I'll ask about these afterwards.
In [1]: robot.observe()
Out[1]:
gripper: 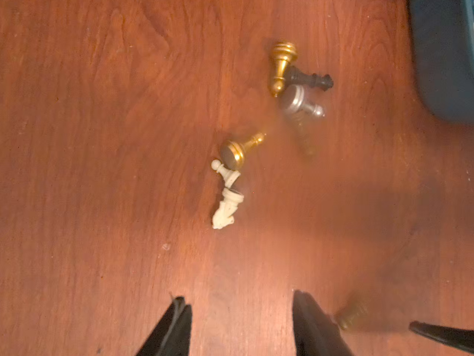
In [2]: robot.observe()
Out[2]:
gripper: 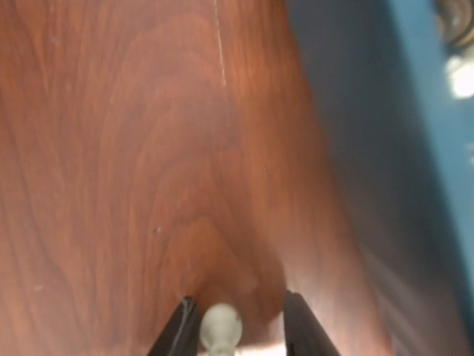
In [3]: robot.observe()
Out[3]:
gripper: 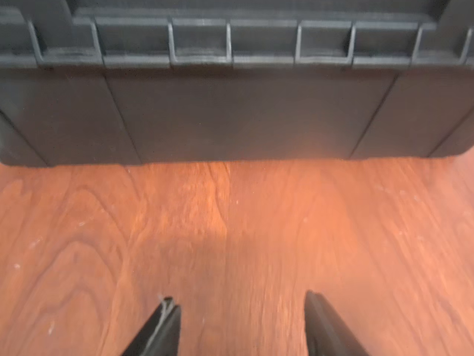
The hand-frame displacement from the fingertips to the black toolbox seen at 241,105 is 0.1 in left, 1.8 in up and 3.4 in forward.
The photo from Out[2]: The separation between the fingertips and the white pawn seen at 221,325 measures 0.5 in.
